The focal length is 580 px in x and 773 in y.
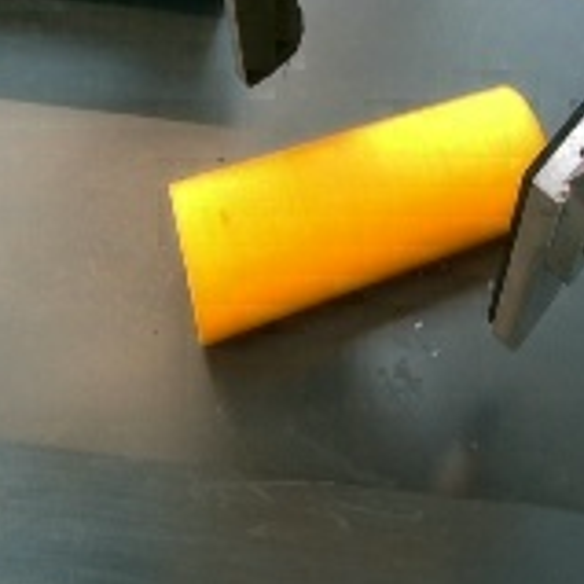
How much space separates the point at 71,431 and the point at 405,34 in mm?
150

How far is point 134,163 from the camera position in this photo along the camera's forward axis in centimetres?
18.0

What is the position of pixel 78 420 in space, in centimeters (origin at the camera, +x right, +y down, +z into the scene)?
(-5.0, 2.3, 14.2)

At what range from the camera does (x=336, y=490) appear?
117mm

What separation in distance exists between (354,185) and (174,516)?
0.07 meters

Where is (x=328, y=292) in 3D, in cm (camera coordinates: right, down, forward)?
(0.9, 0.0, 14.2)

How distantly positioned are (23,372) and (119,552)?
66 millimetres

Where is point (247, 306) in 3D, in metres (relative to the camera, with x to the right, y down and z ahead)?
(-0.010, 0.003, 0.138)

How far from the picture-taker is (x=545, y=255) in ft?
0.36

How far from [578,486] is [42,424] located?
127mm

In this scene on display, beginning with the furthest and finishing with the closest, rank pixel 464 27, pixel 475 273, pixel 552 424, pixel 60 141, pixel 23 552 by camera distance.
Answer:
pixel 464 27 → pixel 60 141 → pixel 475 273 → pixel 552 424 → pixel 23 552

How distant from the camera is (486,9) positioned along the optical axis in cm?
21.6

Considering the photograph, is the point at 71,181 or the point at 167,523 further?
the point at 71,181

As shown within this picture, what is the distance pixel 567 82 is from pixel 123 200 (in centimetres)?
15.4

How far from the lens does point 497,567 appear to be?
0.10 meters

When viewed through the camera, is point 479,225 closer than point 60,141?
Yes

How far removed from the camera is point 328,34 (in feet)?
0.68

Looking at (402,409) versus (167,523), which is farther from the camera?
(402,409)

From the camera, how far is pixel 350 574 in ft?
0.31

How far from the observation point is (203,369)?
0.15m

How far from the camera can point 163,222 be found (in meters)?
0.17

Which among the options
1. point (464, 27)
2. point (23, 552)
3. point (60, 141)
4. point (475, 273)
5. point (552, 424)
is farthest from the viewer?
point (464, 27)
